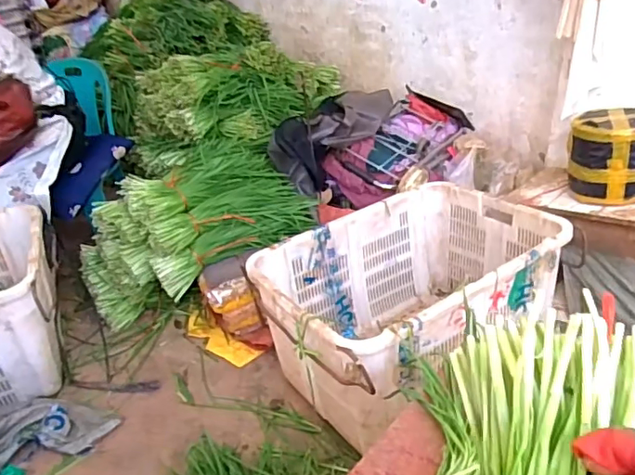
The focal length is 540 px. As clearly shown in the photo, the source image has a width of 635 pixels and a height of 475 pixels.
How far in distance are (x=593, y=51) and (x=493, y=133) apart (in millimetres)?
596

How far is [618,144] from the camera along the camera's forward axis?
140.3 cm

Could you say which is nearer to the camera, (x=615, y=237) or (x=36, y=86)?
(x=615, y=237)

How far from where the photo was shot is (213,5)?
2.579 m

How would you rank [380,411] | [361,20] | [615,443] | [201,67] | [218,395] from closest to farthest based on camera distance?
[615,443] < [380,411] < [218,395] < [201,67] < [361,20]

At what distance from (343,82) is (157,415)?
168.6 cm

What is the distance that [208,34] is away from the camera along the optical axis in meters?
2.385

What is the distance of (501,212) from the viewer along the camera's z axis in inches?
57.02

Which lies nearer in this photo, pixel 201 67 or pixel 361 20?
pixel 201 67

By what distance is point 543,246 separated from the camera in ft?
3.999

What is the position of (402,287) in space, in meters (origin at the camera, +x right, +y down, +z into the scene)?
(0.262, 0.153, 1.670)

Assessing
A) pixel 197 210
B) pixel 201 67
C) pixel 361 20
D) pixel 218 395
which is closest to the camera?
pixel 218 395

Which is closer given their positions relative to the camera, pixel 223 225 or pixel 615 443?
pixel 615 443

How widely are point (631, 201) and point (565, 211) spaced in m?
0.167

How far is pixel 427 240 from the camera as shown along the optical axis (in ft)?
5.443

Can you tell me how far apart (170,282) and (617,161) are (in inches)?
49.38

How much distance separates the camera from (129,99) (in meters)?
2.324

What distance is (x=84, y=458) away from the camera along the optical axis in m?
1.248

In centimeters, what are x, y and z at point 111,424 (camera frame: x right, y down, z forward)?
(-49.5, 45.1, 130.6)

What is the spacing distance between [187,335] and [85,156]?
725 millimetres

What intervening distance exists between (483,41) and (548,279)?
112.4cm

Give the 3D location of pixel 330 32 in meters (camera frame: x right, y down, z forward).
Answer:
(0.061, -0.925, 2.438)

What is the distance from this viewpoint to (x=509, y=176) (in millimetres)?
1729
